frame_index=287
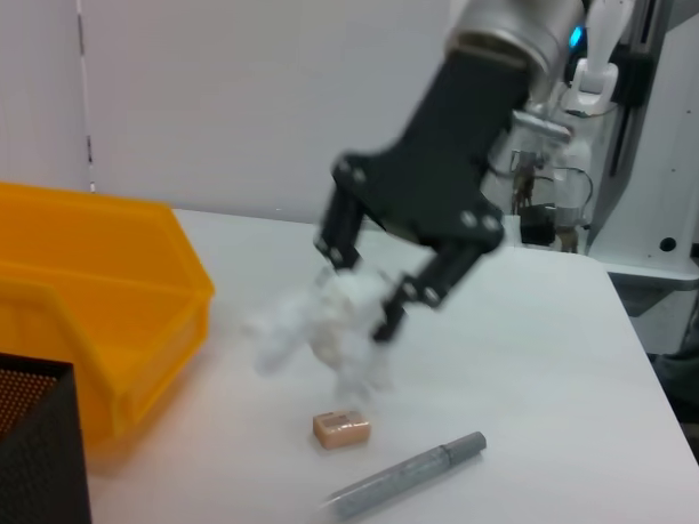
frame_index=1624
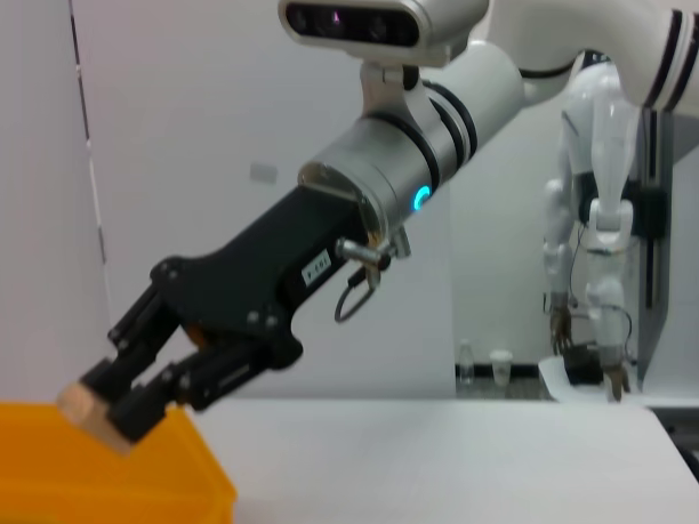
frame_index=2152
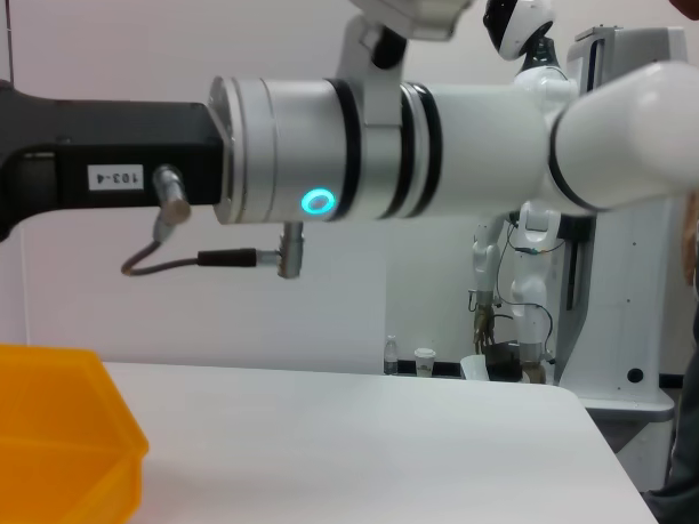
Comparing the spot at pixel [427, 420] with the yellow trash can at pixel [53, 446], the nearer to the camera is the yellow trash can at pixel [53, 446].
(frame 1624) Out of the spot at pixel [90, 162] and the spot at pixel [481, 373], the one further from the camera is the spot at pixel [481, 373].
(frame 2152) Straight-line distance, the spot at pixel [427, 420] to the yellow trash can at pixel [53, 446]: 12.8 inches.
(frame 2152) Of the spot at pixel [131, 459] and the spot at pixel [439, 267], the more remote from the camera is the spot at pixel [439, 267].
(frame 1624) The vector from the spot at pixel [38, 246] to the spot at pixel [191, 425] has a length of 13.0 inches.
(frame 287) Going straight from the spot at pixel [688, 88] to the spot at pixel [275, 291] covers 63.8 inches.
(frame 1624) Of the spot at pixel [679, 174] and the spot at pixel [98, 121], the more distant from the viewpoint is the spot at pixel [679, 174].
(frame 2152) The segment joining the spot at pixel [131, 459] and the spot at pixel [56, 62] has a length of 19.2 inches.
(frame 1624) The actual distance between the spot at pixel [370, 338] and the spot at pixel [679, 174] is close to 54.9 inches.
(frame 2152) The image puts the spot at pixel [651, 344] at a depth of 77.3 inches.
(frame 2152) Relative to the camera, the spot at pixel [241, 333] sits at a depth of 30.5 inches.
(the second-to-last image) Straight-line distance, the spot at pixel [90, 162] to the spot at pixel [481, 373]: 92.0 inches.
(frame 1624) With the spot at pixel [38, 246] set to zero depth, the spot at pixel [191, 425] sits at -9.0 inches.
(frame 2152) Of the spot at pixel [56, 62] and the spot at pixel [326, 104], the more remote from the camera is the spot at pixel [56, 62].
